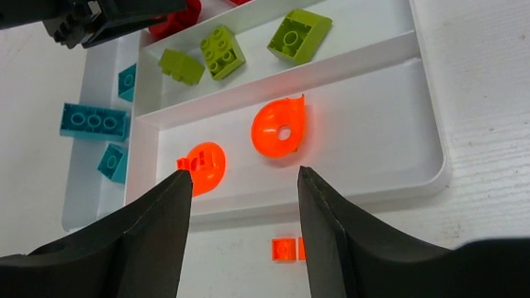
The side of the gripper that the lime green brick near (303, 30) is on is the right.
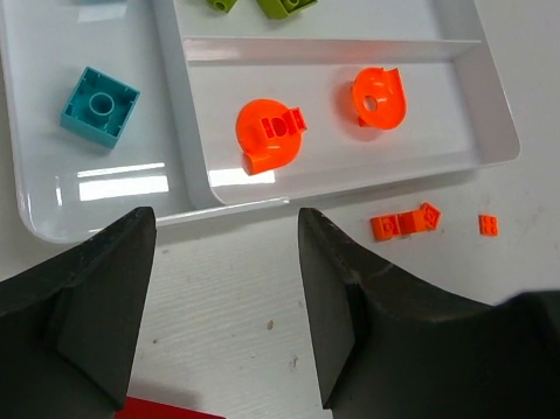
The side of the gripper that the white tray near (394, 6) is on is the right.
